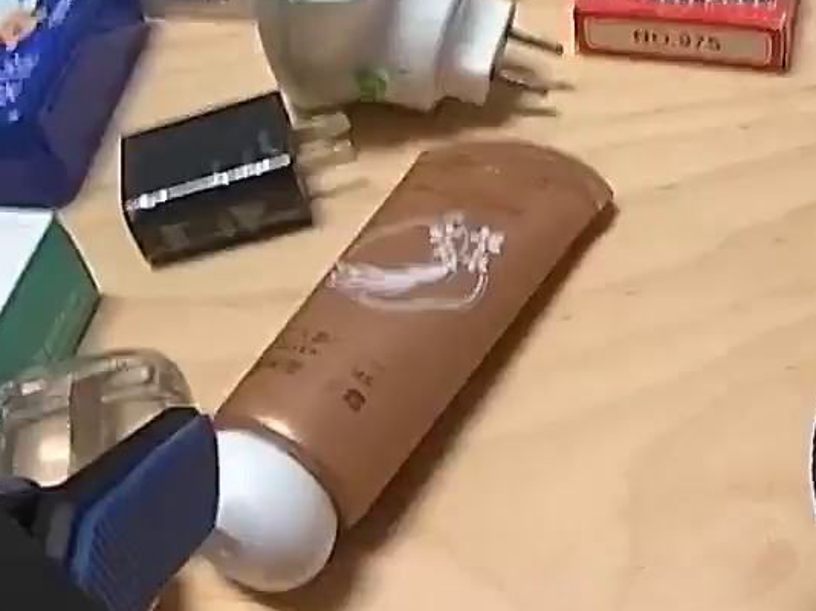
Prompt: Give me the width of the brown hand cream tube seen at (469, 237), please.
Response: It's about 3.6 cm across.

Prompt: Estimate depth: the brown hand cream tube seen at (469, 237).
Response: Roughly 24.3 cm.

